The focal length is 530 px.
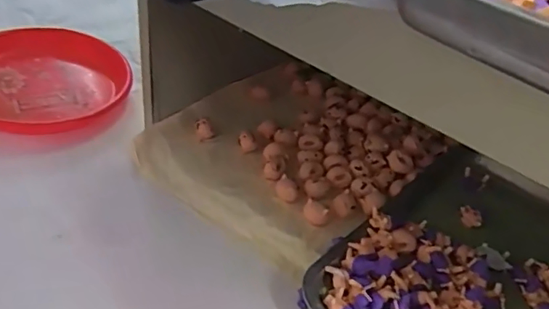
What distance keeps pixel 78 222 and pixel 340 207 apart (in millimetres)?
281

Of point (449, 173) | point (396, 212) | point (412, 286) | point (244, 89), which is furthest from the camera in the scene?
point (244, 89)

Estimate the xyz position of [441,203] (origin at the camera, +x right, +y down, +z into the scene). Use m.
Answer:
(0.183, 0.054, 0.589)

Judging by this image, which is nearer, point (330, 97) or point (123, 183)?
point (123, 183)

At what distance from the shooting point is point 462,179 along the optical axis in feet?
2.056

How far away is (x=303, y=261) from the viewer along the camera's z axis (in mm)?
528

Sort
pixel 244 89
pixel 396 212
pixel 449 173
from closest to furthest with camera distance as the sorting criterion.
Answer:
pixel 396 212
pixel 449 173
pixel 244 89

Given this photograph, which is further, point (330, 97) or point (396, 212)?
point (330, 97)

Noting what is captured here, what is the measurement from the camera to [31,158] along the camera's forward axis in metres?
0.631

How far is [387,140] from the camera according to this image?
65.8cm

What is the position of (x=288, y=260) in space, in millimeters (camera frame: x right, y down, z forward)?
(14, 106, 531)

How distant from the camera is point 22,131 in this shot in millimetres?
643

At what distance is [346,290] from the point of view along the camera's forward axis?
488 millimetres

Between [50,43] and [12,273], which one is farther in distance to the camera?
[50,43]

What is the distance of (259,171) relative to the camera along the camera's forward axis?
0.622m

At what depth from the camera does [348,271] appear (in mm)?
502

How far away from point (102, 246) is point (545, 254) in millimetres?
460

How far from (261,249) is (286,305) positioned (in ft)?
0.226

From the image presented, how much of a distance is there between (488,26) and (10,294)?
1.490 feet

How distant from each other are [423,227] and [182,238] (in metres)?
0.252

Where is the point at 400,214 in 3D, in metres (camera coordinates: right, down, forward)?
(0.133, 0.064, 0.569)

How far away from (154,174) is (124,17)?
420 millimetres

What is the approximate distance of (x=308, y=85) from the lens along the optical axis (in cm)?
76.0
